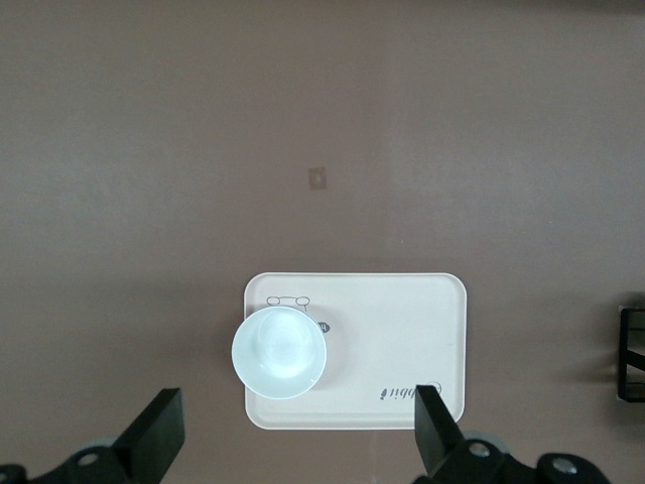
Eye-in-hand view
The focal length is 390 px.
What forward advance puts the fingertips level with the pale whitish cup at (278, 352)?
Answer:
35.7 cm
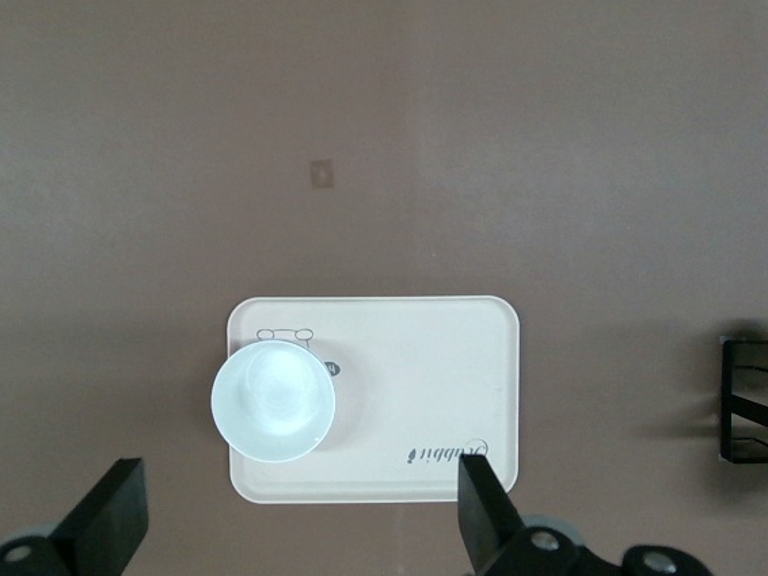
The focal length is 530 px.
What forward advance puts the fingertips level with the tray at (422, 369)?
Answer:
38.9 cm
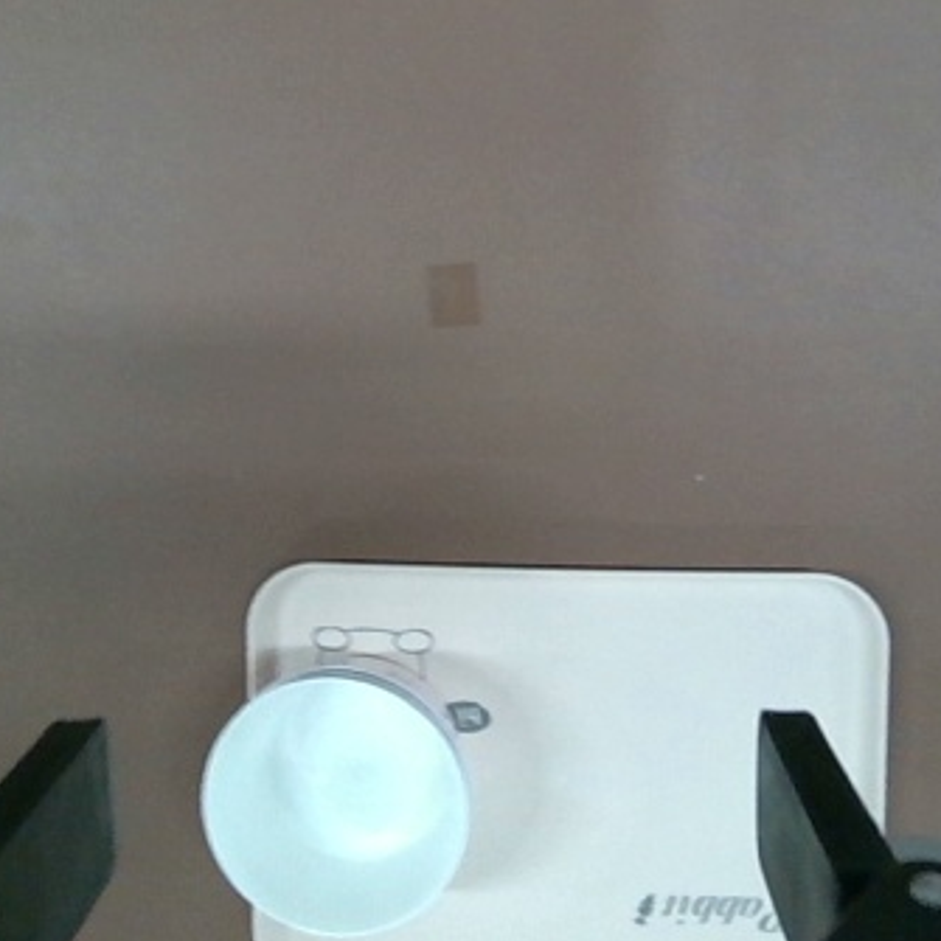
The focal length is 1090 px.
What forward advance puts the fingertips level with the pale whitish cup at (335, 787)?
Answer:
34.4 cm
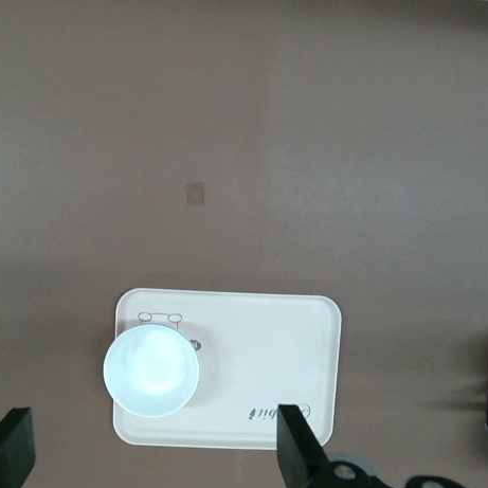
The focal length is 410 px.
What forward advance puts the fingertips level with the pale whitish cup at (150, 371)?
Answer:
37.7 cm
